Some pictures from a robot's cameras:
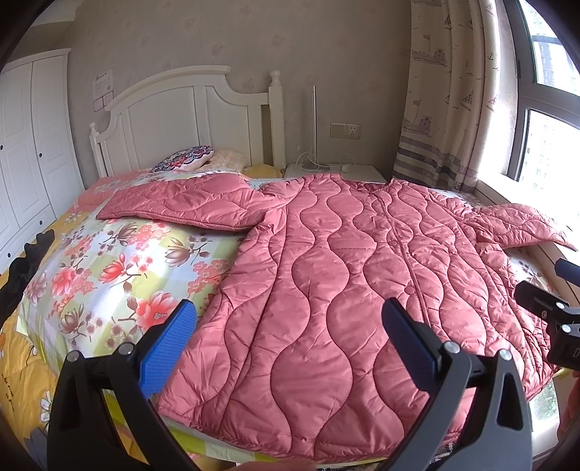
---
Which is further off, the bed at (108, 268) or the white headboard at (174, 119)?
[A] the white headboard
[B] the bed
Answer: A
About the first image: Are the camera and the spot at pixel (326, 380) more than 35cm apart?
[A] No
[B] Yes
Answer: A
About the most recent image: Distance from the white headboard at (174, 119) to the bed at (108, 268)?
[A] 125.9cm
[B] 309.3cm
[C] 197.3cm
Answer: A
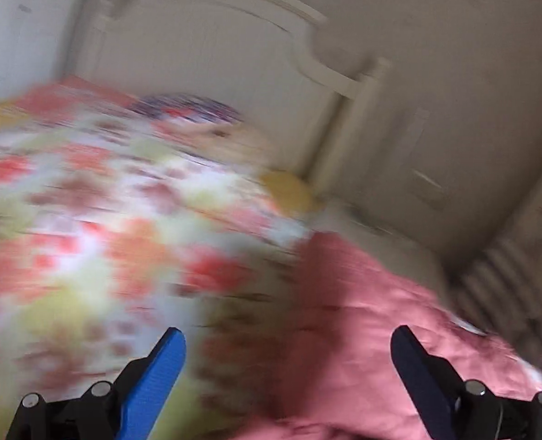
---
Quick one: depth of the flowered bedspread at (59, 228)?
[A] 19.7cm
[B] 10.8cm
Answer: A
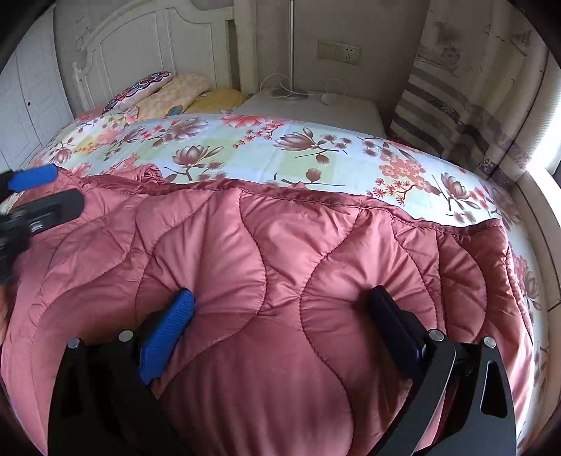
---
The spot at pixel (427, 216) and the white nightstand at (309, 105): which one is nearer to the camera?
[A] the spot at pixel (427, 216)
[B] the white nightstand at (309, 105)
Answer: A
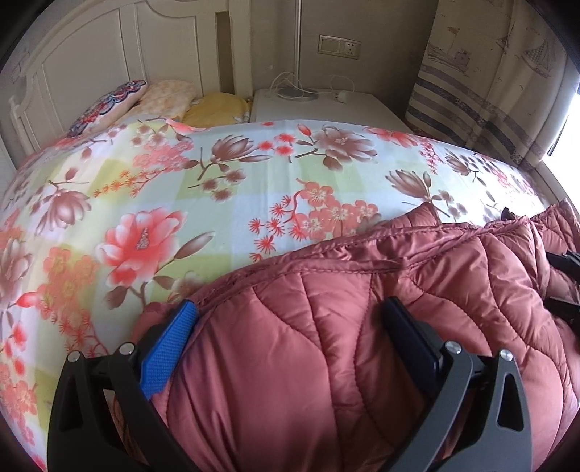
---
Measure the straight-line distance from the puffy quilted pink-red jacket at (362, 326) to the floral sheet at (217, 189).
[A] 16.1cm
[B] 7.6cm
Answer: A
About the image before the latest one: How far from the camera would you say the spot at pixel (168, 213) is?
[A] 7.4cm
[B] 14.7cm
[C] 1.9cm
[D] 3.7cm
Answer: B
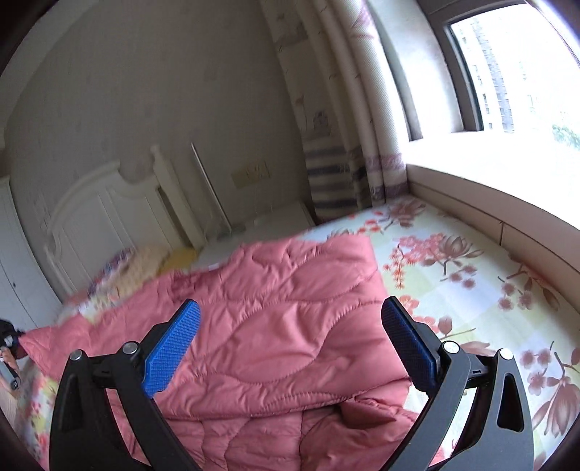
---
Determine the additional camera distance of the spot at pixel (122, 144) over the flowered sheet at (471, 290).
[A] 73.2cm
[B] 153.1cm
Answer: A
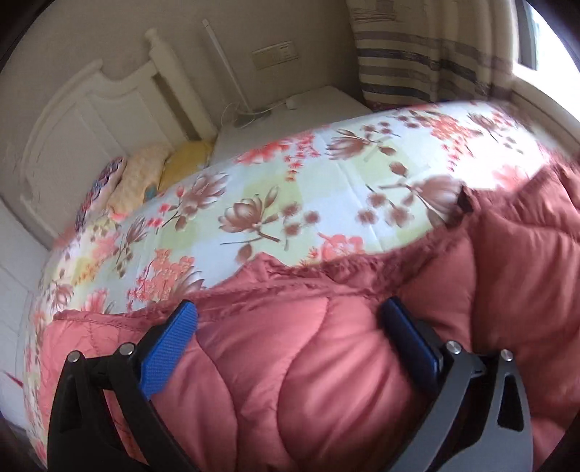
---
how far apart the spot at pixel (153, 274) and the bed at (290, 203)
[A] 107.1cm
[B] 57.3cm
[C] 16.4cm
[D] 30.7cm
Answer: C
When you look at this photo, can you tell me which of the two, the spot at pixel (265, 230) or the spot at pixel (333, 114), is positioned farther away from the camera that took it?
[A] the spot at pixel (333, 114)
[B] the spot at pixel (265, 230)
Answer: A
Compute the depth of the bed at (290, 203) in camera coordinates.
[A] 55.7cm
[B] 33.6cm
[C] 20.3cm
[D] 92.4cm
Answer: C
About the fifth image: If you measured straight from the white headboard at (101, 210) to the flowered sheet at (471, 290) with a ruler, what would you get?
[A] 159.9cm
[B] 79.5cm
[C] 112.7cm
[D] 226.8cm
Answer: A
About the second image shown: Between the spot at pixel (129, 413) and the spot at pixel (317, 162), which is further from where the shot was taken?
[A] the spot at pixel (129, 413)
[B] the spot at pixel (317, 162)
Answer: B
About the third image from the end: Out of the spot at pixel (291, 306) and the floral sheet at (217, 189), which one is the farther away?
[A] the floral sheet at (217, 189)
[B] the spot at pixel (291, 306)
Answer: A
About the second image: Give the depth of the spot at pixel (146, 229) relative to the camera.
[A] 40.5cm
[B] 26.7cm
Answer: B
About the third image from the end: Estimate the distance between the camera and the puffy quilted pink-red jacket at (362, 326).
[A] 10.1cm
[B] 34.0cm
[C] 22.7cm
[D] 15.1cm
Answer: A
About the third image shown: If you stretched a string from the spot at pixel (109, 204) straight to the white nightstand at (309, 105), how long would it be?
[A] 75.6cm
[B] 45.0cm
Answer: A
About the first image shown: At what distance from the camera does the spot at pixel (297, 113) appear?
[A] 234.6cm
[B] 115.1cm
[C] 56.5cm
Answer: B
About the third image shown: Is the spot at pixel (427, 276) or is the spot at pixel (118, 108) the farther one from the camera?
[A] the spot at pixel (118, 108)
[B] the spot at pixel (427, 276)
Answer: A
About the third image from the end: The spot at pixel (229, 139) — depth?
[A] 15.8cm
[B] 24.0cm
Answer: B
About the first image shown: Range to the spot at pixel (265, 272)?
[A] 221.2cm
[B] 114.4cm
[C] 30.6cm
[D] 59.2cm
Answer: C
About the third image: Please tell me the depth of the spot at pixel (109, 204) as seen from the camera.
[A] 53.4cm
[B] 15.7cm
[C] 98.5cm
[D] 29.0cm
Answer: B
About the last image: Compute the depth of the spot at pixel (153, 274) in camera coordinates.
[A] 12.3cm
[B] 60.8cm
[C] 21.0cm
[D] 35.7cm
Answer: C
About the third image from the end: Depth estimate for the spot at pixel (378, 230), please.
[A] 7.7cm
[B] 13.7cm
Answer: B
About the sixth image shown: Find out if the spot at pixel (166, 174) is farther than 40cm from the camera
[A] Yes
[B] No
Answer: A
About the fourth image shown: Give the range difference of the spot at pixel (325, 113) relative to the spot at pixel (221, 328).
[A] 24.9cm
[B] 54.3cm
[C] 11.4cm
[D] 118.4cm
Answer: B
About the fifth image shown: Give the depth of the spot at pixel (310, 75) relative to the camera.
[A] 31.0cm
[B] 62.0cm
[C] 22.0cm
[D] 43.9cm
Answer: B
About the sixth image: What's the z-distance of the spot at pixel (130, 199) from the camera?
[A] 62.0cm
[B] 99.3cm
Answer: A
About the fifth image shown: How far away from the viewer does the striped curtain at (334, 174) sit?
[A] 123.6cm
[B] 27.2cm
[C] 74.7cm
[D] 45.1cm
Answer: C
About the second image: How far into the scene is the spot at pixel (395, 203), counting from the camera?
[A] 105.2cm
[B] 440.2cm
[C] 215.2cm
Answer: A
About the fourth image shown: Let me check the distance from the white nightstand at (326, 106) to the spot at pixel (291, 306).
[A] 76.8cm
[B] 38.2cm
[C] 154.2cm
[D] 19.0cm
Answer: A
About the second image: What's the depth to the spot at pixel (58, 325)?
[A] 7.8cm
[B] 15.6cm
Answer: B
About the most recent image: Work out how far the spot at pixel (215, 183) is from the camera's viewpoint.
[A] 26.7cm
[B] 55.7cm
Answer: A
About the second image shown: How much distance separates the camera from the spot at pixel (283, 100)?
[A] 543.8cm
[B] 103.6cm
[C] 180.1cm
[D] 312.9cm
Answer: B
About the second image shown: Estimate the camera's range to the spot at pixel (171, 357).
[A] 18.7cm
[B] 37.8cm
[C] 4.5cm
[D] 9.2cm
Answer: D
